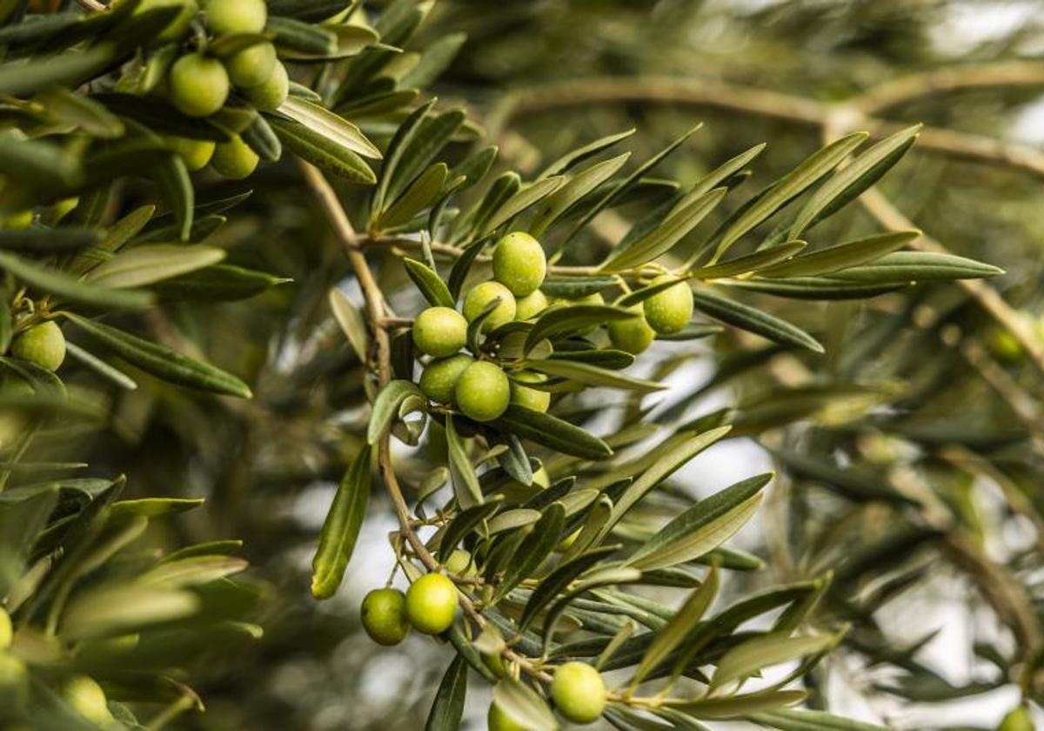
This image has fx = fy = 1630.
Query: the cluster of olives at (451, 335) broader than 2 cm
[A] No
[B] Yes
Result: B
Query: What's the minimum gripper opening that fits around the unripe olive at (518, 263)? In cm, please.
Result: 1.6 cm.
Query: Can you estimate how long the narrow green leaf at (161, 360) is?
[A] 2.7 cm
[B] 11.3 cm
[C] 23.0 cm
[D] 5.6 cm
Result: D
Query: Please estimate how far the narrow green leaf at (161, 360) lies from the cluster of olives at (451, 335).
[A] 8.0 cm
[B] 33.9 cm
[C] 3.9 cm
[D] 16.5 cm
Result: A
